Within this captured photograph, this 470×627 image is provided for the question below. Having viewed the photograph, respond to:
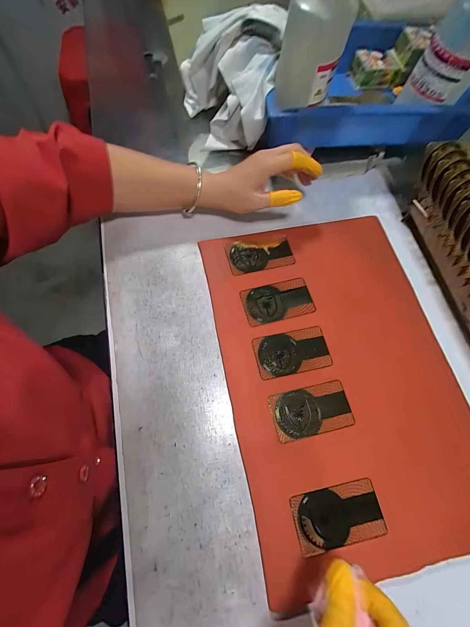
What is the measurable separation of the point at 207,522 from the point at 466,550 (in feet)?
0.82

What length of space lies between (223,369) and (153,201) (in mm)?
228

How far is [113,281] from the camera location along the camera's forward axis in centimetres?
34.0

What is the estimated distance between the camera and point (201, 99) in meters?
0.45

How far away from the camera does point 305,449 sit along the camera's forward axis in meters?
0.29

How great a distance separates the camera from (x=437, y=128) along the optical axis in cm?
40.9

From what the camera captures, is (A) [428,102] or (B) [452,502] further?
(A) [428,102]

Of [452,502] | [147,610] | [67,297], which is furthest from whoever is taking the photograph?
[67,297]

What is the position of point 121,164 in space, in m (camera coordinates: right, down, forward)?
(-0.131, -0.170, 0.310)

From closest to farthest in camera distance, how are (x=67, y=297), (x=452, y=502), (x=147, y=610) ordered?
(x=147, y=610) < (x=452, y=502) < (x=67, y=297)

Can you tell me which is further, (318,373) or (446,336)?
(446,336)

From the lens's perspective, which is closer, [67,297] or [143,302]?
[143,302]

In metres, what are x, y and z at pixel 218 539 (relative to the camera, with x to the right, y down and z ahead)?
(-0.016, 0.214, 0.260)

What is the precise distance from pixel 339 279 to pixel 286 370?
0.460 feet

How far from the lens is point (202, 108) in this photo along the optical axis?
46.8cm

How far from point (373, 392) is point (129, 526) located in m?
0.30

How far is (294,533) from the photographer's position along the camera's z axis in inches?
10.38

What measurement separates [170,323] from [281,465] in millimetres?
195

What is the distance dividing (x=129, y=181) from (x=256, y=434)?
12.66 inches

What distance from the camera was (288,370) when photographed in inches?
12.44

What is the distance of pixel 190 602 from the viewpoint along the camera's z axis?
24.0cm

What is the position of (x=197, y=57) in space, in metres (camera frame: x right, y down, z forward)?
(-0.057, -0.383, 0.415)

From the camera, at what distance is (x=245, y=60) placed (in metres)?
0.38
